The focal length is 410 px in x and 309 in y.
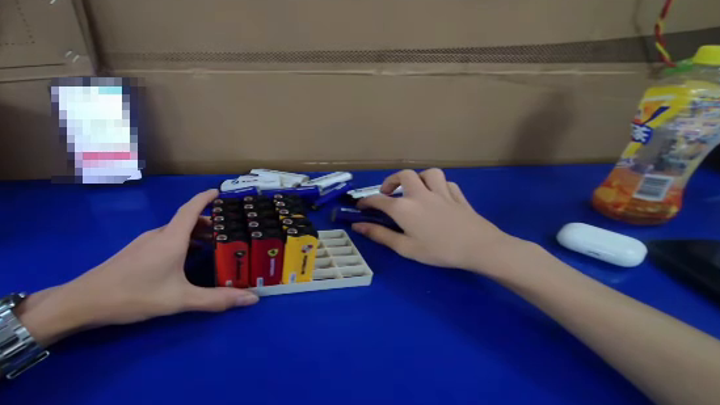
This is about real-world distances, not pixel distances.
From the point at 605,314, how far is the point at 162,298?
27.5cm

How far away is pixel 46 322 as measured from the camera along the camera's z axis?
21.9 centimetres

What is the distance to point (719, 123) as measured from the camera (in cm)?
41.2

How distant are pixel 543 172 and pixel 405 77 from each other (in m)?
0.260

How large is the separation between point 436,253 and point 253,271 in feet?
0.471

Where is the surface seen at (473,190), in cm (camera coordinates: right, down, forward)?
(12.8, -2.3, 52.7)

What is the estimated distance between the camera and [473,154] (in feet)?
1.888

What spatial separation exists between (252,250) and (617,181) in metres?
0.389

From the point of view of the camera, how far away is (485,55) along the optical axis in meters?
0.472

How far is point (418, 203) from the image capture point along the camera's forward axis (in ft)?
1.195

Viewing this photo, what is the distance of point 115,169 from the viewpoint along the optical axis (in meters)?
0.432

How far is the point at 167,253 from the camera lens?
0.894 feet

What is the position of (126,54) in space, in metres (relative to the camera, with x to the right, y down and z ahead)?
(-0.253, -0.213, 0.377)

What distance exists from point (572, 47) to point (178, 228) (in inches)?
19.33

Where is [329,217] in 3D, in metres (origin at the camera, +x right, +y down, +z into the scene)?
(-0.033, 0.019, 0.420)

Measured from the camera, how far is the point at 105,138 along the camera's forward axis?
0.416 m

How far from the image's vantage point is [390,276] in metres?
0.345
